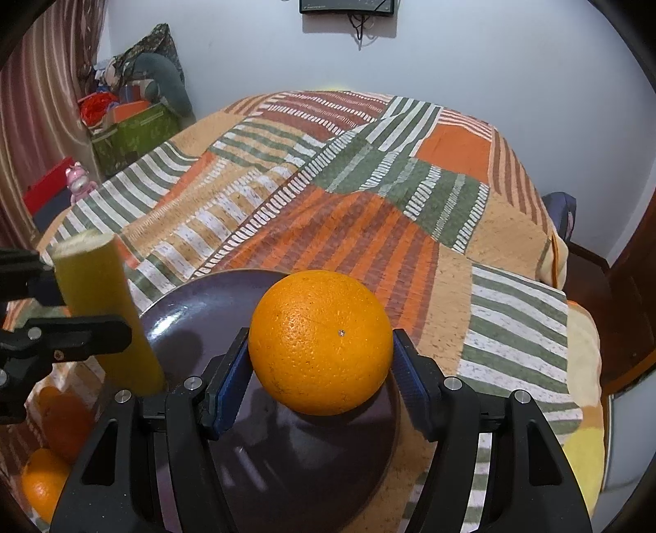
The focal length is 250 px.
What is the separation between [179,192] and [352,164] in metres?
0.235

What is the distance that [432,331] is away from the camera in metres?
0.162

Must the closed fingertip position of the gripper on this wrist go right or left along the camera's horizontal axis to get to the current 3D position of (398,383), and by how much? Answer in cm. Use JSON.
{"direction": "right", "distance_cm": 3.0}

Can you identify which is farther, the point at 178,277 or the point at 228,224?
the point at 228,224

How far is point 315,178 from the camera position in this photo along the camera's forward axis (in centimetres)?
28.2

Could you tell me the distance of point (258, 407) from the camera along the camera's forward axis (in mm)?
131

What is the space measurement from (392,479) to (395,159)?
341 millimetres

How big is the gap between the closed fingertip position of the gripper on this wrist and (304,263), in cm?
9.6

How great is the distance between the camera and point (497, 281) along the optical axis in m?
0.189

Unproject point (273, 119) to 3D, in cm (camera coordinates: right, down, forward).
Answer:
(-7.7, -24.5, 35.2)

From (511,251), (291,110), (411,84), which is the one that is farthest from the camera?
(411,84)

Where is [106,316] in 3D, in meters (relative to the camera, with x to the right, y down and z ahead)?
(-0.093, 0.019, 0.079)

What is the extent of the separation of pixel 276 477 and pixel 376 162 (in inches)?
13.41

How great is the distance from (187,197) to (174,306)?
0.154m

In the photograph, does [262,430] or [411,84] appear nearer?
[262,430]

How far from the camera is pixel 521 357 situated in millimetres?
143

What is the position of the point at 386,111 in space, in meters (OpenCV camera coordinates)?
(0.122, -0.300, 0.395)

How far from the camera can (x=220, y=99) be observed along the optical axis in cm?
108.4

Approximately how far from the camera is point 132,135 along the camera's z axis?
0.908 meters

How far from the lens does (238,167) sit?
0.326 metres

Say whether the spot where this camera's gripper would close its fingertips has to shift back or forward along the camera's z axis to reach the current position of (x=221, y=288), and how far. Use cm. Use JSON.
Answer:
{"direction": "forward", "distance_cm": 4.9}

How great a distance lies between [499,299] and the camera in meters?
0.174

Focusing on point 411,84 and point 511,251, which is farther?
point 411,84

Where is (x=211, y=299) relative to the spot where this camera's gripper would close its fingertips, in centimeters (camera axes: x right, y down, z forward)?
(-8.2, -1.6, 4.4)

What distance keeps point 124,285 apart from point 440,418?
133mm

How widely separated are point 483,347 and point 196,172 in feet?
1.277

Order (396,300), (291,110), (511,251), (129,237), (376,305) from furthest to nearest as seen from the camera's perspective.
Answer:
(291,110), (511,251), (129,237), (396,300), (376,305)
